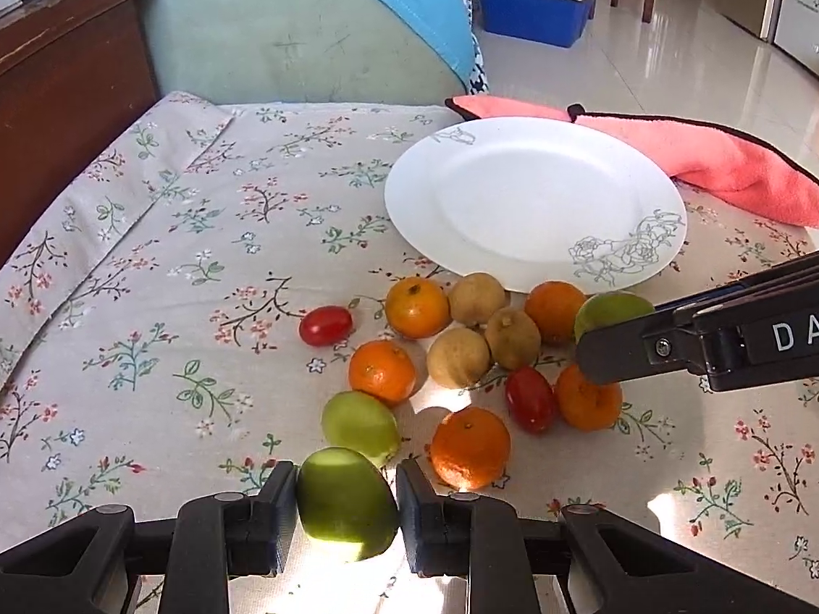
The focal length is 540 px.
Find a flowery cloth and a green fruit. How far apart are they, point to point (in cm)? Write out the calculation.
Flowery cloth: pixel (132, 361), depth ~ 27.9 cm
Green fruit: pixel (349, 512), depth ~ 13.4 cm
Offset across the image ~ 12.4 cm
Depth offset = 27.9 - 13.4 = 14.5 cm
Total distance = sqrt(offset across the image**2 + depth offset**2) = sqrt(12.4**2 + 14.5**2) = 19.1 cm
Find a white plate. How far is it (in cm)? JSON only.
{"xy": [526, 201], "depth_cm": 34.4}
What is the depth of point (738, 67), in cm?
157.4
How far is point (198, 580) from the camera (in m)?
0.073
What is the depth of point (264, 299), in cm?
30.0
